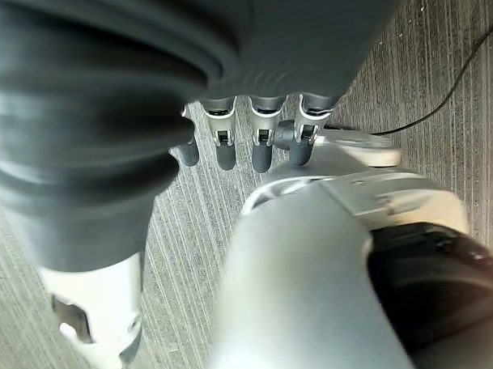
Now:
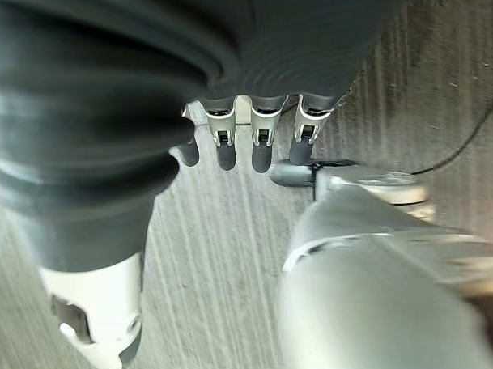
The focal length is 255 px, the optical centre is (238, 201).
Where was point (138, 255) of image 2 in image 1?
on the gripper
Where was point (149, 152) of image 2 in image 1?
on the gripper
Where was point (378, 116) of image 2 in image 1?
hidden
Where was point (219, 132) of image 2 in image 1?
on the gripper
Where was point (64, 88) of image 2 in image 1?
on the gripper
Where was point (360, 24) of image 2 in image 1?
on the gripper
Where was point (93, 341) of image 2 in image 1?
on the gripper
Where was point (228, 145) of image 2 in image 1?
on the gripper
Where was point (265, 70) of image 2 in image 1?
on the gripper
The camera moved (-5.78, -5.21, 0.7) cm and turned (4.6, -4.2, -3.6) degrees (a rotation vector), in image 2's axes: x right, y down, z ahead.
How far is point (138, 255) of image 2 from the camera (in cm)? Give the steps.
Match in image 1: it moves with the camera, so can't triangulate
Estimated depth ≈ 6.7 cm
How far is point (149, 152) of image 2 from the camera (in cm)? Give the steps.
Match in image 1: it moves with the camera, so can't triangulate
Estimated depth ≈ 5.3 cm
